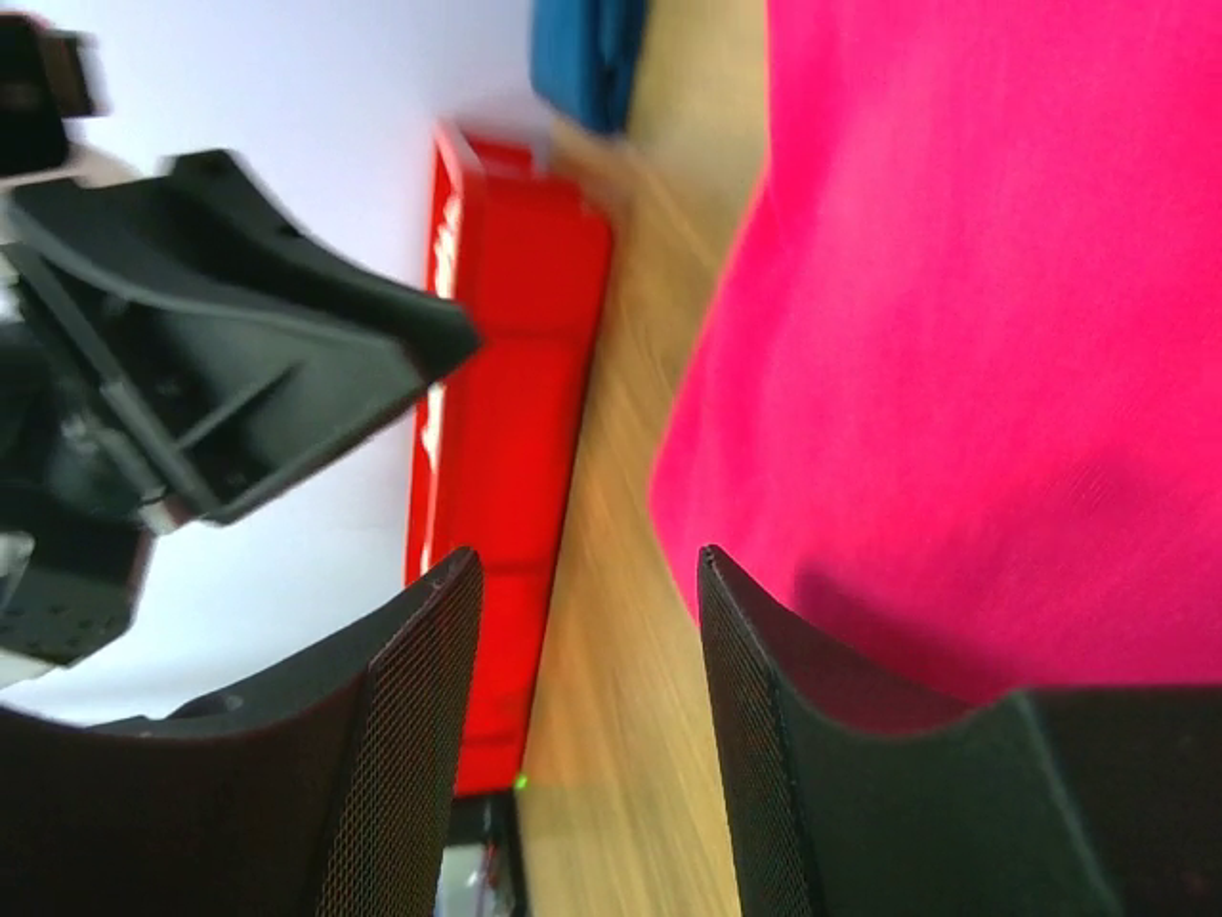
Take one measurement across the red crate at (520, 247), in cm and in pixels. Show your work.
Real size ~ 46.9 cm
Edge pixels: (478, 791), (527, 145)
Size in the image = sqrt((527 - 478)**2 + (791 - 145)**2) = 648 px
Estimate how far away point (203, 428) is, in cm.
20.0
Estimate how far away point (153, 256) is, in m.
0.196
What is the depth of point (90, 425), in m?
0.211
